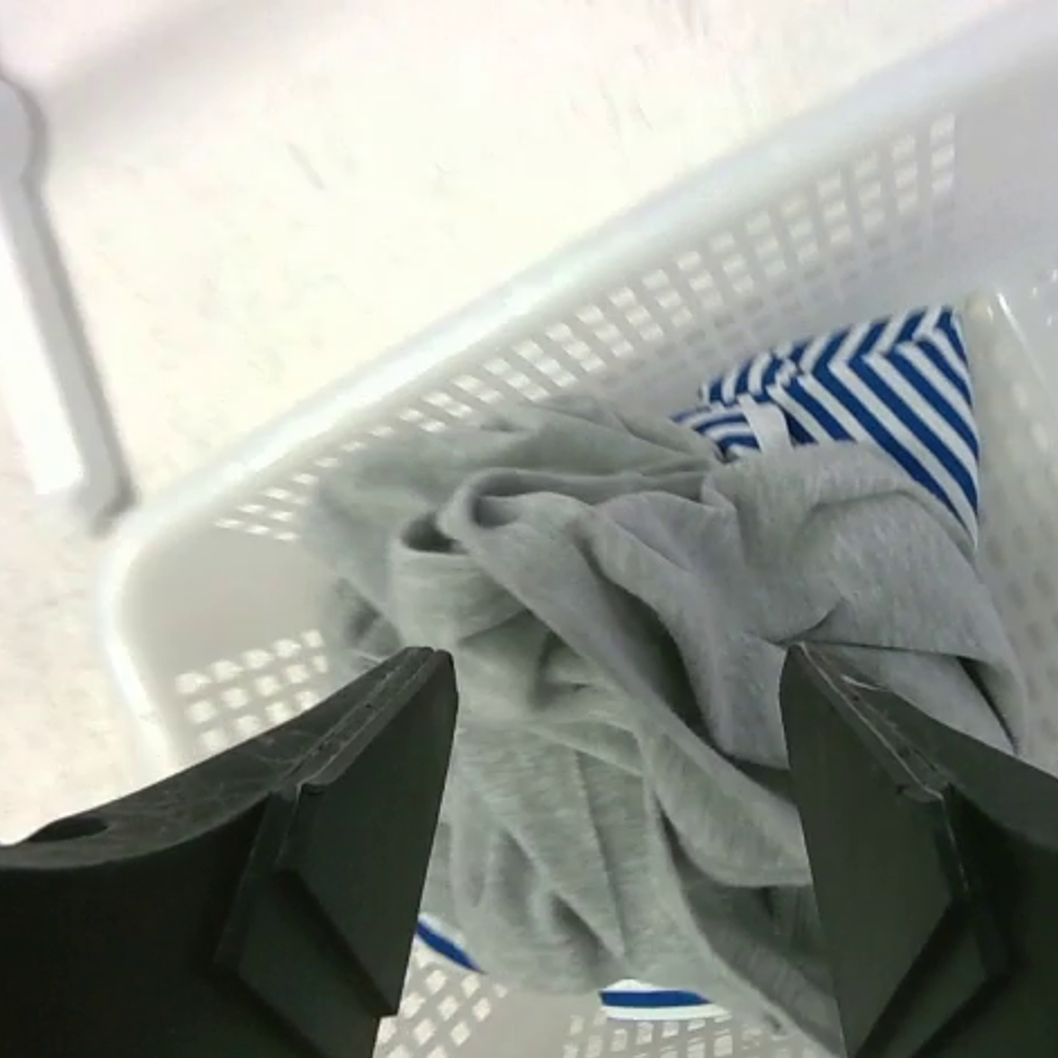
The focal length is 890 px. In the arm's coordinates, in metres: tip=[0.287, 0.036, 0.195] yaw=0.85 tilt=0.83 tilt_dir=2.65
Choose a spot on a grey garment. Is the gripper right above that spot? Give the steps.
Grey garment: pixel (616, 585)
Spot straight below the gripper: (656, 608)
Offset right in the image ≈ -0.009 m
Offset up in the image ≈ 0.006 m
Image right, in the arm's axes = (cos(yaw), sin(yaw)) = (cos(0.85), sin(0.85)) = (0.660, 0.751)
Image up, in the arm's axes = (-sin(yaw), cos(yaw)) = (-0.751, 0.660)
Move = offset right × image right + offset up × image up = -0.009 × (0.660, 0.751) + 0.006 × (-0.751, 0.660) = (-0.010, -0.003) m
New position = tip + move = (0.287, 0.036) + (-0.010, -0.003) = (0.277, 0.033) m
Distance to move = √((-0.010)² + (-0.003)²) = 0.010 m
Lined up (within 0.02 m)? 0.010 < 0.02, so yes
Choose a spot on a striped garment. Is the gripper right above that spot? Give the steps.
Striped garment: pixel (881, 382)
Spot straight below the gripper: (656, 608)
Offset right in the image ≈ 0.051 m
Offset up in the image ≈ 0.060 m
Image right, in the arm's axes = (cos(yaw), sin(yaw)) = (cos(0.85), sin(0.85)) = (0.660, 0.751)
Image up, in the arm's axes = (-sin(yaw), cos(yaw)) = (-0.751, 0.660)
Move = offset right × image right + offset up × image up = 0.051 × (0.660, 0.751) + 0.060 × (-0.751, 0.660) = (-0.011, 0.078) m
New position = tip + move = (0.287, 0.036) + (-0.011, 0.078) = (0.276, 0.114) m
Distance to move = √((-0.011)² + 0.078²) = 0.079 m
Lined up (within 0.02 m)? 0.079 ≥ 0.02, so no
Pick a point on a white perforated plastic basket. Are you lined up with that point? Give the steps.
White perforated plastic basket: pixel (1056, 169)
Spot straight below the gripper: (656, 608)
Offset right in the image ≈ 0.095 m
Offset up in the image ≈ 0.114 m
Image right, in the arm's axes = (cos(yaw), sin(yaw)) = (cos(0.85), sin(0.85)) = (0.660, 0.751)
Image up, in the arm's axes = (-sin(yaw), cos(yaw)) = (-0.751, 0.660)
Move = offset right × image right + offset up × image up = 0.095 × (0.660, 0.751) + 0.114 × (-0.751, 0.660) = (-0.023, 0.147) m
New position = tip + move = (0.287, 0.036) + (-0.023, 0.147) = (0.264, 0.183) m
Distance to move = √((-0.023)² + 0.147²) = 0.149 m
Lined up (within 0.02 m)? 0.149 ≥ 0.02, so no
